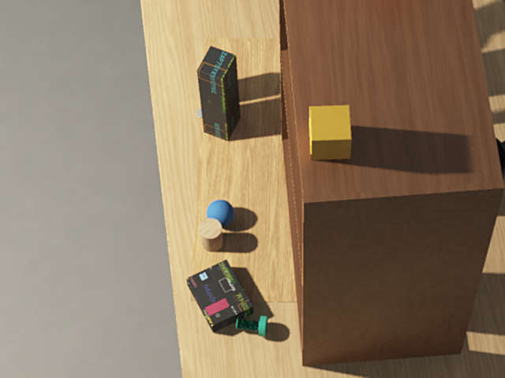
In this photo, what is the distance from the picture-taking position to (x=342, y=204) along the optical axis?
1714 millimetres

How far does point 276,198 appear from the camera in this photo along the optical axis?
7.535 ft

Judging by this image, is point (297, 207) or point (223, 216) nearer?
point (297, 207)

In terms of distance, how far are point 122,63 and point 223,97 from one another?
1097 millimetres

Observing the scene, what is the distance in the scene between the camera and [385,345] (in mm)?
2116

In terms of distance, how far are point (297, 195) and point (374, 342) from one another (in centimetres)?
26.2

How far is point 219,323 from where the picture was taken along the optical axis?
217.5 centimetres

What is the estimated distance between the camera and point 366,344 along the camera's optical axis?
210.8 cm

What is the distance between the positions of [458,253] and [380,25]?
0.998ft

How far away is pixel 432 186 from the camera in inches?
67.32

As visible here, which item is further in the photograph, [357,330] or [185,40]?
[185,40]

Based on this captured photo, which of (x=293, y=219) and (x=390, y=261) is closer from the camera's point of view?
(x=390, y=261)

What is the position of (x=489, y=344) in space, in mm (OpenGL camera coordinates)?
(349, -230, -2175)

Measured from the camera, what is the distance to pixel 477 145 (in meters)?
1.734

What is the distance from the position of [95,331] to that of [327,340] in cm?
99.9

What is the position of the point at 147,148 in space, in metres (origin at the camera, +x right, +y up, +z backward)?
(-0.226, 0.088, -3.183)

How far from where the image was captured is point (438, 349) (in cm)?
214.4

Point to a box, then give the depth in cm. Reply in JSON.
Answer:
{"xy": [219, 295], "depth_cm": 219.3}
